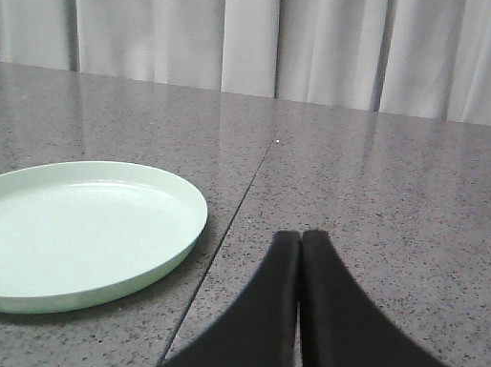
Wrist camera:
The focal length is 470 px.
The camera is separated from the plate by 35.1 cm.
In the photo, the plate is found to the left of the gripper.
